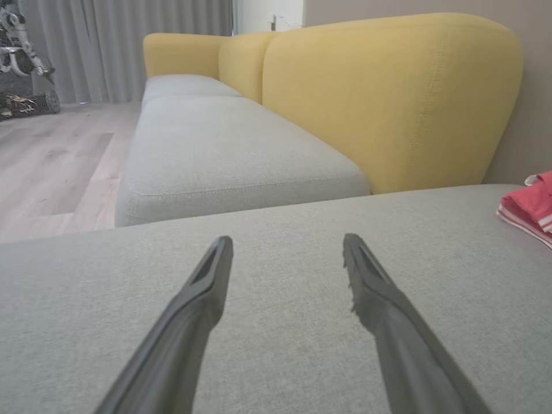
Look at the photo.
Q: Depth reading at point (59, 334) in m? Just the number.
A: 0.211
Q: Tell me how far it is between point (145, 150) and point (443, 326). Answer in m. Just the number.
A: 0.690
Q: Find the depth of point (148, 156). Answer in m. Just the number.
A: 0.654
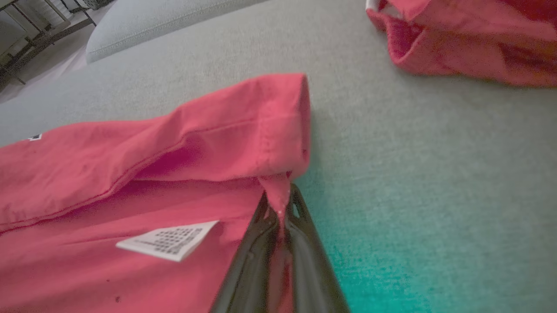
Q: Depth reading at point (411, 288) in m? Just the number.
A: 0.090
Q: Tell me how far it is between point (411, 288) and point (360, 240). Answer in m. Just the number.
A: 0.027
Q: Find the depth of point (360, 240). Answer in m. Just the number.
A: 0.102
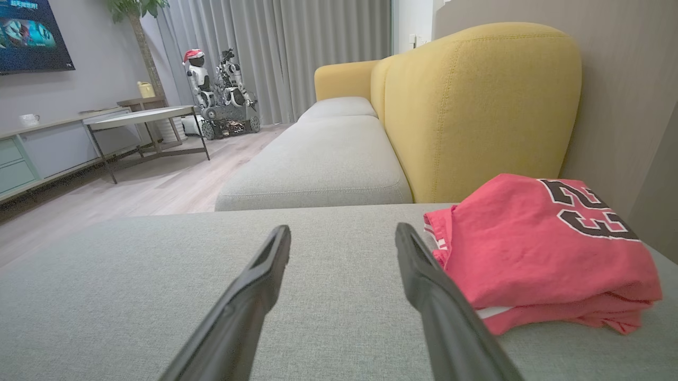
Q: Depth reading at point (201, 28) in m? Just the number.
A: 3.281
Q: Tell me how far it is between point (158, 87) and point (310, 61). Answer in m. Just the number.
A: 1.846
Q: Find the depth of point (139, 91). Answer in m. Just the number.
A: 2.841
